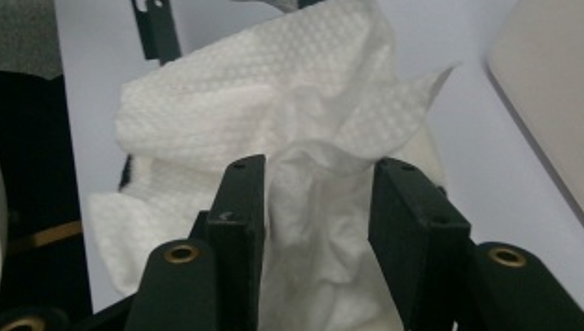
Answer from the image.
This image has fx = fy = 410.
Straight-line distance, pixel x=343, y=157 to pixel x=477, y=119? Measure in mm. Roughly is fine. Leave out the unit.
=> 261
Of the wipe at x=274, y=93 and pixel x=207, y=25, is the latter farther from the camera? Write 1 for yes and 0 for no.
=> 1
How far off is pixel x=477, y=119 from whoever took this picture? Measure in mm. Roughly is fine. Leave out the unit.
=> 326
If you measured straight from the wipe at x=274, y=93 to pixel x=207, y=25 with a ruler, what would you get? Measure in mm. Roughly is fine. Leave out the unit.
=> 248
What depth does the camera see pixel x=343, y=157 at? Measure in mm. Roughly is fine. Leave out the unit.
=> 105
